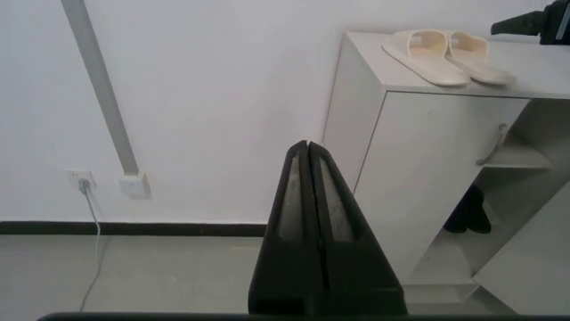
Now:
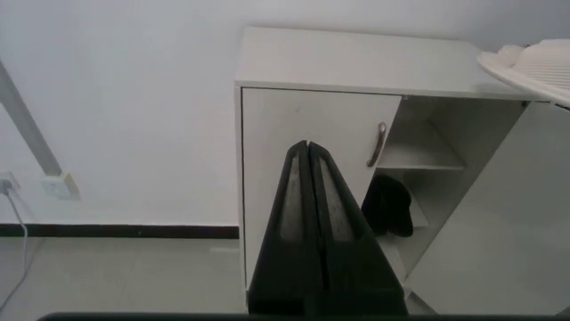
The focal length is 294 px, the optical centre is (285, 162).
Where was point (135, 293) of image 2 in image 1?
[206, 290]
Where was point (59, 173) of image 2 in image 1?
[136, 173]
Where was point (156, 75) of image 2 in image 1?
[247, 77]
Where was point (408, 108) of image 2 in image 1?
hidden
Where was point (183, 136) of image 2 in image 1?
[262, 137]
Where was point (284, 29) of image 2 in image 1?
[381, 33]
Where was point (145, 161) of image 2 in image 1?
[221, 161]
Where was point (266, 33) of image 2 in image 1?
[368, 37]
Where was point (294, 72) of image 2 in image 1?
[428, 76]
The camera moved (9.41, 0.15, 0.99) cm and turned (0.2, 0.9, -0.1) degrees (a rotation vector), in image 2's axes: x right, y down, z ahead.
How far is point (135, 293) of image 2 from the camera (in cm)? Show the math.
In image 1: (206, 290)
Lens distortion: small
Without the rotation = (206, 290) rotated by (-0.2, -0.9, 0.1) degrees = (201, 292)
Parallax in x = 201 − 135 = 66 px
Pixels from centre = 201 − 285 = -84 px
Depth = (focal length × move right − pixels from centre × move ahead) / parallax = (294 × 9.41 − (-84) × 0.99) / 66 = (2766.54 − (-83.16)) / 66 = 2849.7 / 66 = 43.2 cm
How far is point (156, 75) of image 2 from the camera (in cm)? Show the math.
In image 1: (247, 77)
Lens distortion: small
Without the rotation = (247, 77) rotated by (-0.2, -0.9, 0.1) degrees = (242, 78)
Parallax in x = 242 − 156 = 86 px
Pixels from centre = 242 − 285 = -43 px
Depth = (focal length × move right − pixels from centre × move ahead) / parallax = (294 × 9.41 − (-43) × 0.99) / 86 = (2766.54 − (-42.57)) / 86 = 2809.11 / 86 = 32.7 cm
